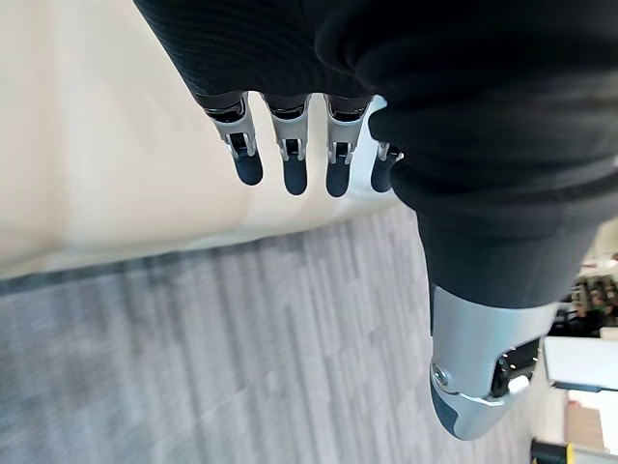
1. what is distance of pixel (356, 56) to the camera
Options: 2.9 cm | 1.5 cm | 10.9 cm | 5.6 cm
5.6 cm
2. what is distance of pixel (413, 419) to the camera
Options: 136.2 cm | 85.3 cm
136.2 cm
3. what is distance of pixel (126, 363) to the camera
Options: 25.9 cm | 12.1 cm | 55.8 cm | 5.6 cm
55.8 cm
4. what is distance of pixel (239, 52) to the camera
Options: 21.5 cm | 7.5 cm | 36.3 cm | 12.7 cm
7.5 cm
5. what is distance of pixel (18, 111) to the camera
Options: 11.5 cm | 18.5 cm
18.5 cm
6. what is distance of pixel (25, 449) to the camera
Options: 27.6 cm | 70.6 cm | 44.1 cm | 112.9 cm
44.1 cm
